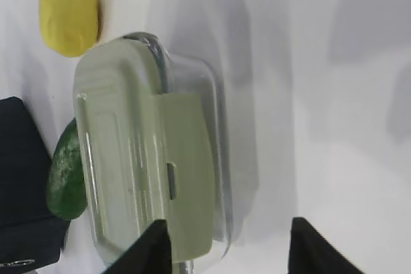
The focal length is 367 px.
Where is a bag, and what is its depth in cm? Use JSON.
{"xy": [15, 181], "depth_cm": 44.3}
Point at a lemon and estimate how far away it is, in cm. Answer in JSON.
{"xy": [70, 25], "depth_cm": 29.8}
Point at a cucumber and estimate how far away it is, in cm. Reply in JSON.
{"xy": [66, 176], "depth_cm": 34.9}
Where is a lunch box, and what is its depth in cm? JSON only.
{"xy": [139, 150], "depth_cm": 17.9}
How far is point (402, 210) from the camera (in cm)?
14.6
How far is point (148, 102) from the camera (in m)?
0.170
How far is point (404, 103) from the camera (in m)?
0.138
